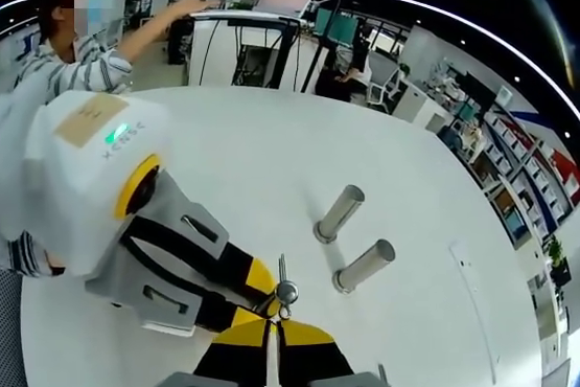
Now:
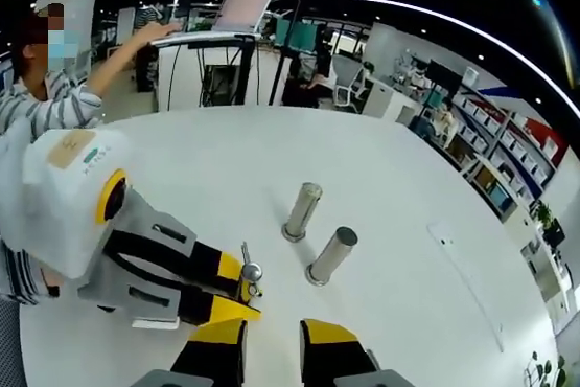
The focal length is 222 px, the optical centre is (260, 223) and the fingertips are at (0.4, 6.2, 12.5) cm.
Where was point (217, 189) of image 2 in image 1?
[249, 177]
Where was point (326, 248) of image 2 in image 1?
[361, 257]
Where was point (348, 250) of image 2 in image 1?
[384, 264]
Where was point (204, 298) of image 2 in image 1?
[227, 308]
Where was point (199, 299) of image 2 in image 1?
[220, 309]
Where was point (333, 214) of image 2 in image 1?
[366, 219]
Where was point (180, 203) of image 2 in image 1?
[208, 187]
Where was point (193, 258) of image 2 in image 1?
[222, 261]
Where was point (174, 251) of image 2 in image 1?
[201, 250]
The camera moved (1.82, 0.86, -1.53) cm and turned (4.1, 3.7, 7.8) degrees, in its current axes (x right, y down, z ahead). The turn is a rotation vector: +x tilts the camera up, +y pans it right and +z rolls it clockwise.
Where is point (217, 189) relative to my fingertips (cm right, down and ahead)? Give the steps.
In image 1: (249, 177)
Lens distortion: small
With the camera's turn undone = (249, 177) rotated by (-4.1, -3.7, -7.8) degrees = (230, 196)
Disparity in x = 230 - 217 = 13 px
Pixels from centre = 230 - 260 = -30 px
Depth = (focal length * move right - pixels from centre * move ahead) / disparity = (222 * 1.82 - (-30) * (-1.53)) / 13 = (404.04 - 45.9) / 13 = 358.14 / 13 = 27.5 cm
Right of the camera = (x - centre x) * depth / focal length = (217 - 260) * 27.5 / 222 = -5.3 cm
Down from the camera = (y - centre y) * depth / focal length = (189 - 223) * 27.5 / 222 = -4.2 cm
From the fingertips = (right, down, depth) - fingertips = (-5.3, -4.2, 27.5) - (0.4, 6.2, 12.5) = (-5.7, -10.4, 15.0) cm
Would closing now pinch that exact spot? no
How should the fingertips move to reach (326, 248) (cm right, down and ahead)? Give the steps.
In image 1: (361, 257)
Lens distortion: too large to triangulate
Depth ~ 17.8 cm
Right of the camera ~ 5.5 cm
Down from the camera ~ 2.1 cm
From the fingertips = (right, down, depth) - fingertips = (5.5, 2.1, 17.8) - (0.4, 6.2, 12.5) = (5.1, -4.1, 5.3) cm
Would closing now pinch that exact spot? no
